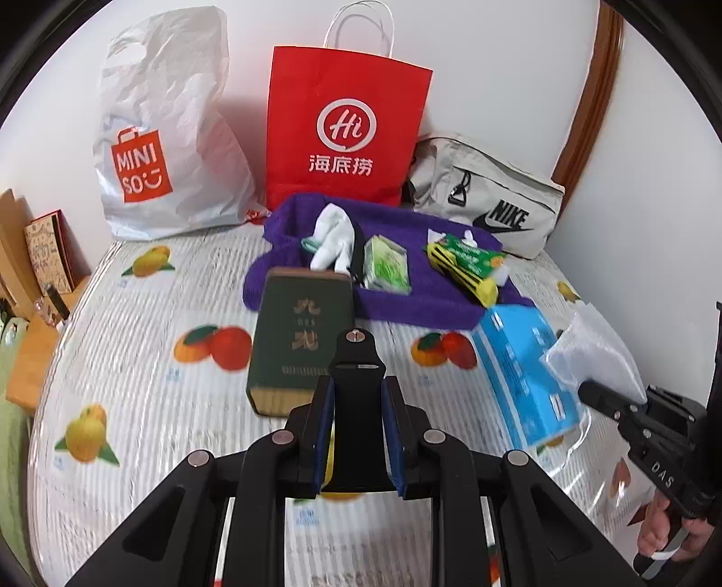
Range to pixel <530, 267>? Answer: Approx. 48.2 cm
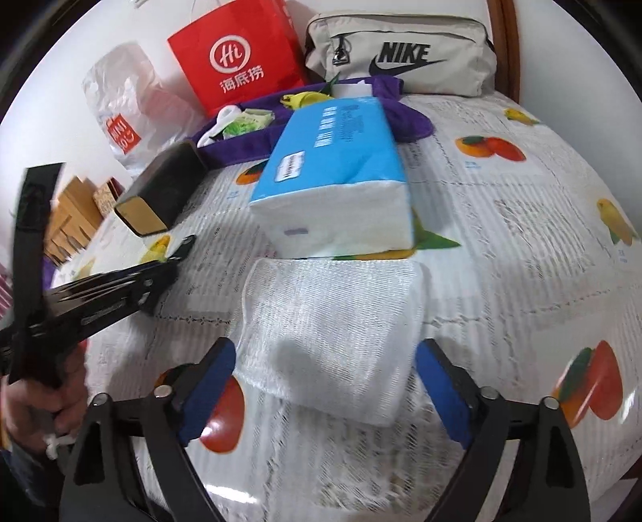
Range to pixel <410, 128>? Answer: Approx. 22.0 cm
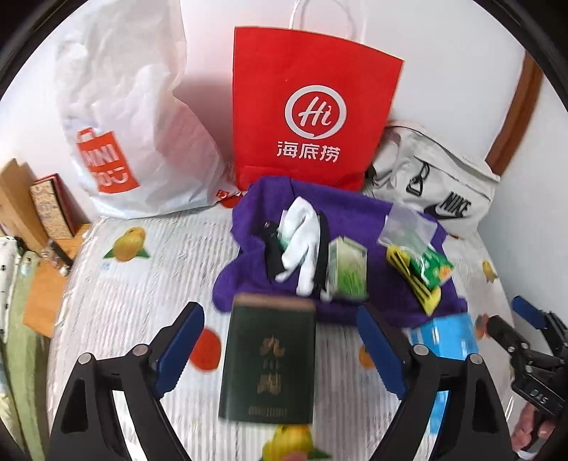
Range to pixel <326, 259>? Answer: Approx. 26.7 cm
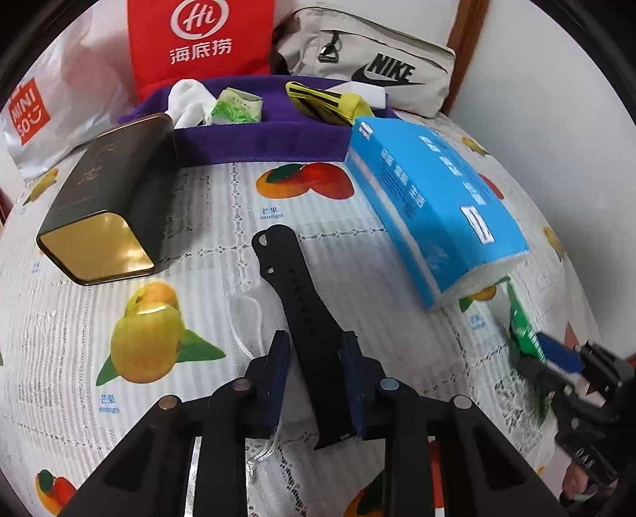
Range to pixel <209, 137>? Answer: Approx. 17.3 cm
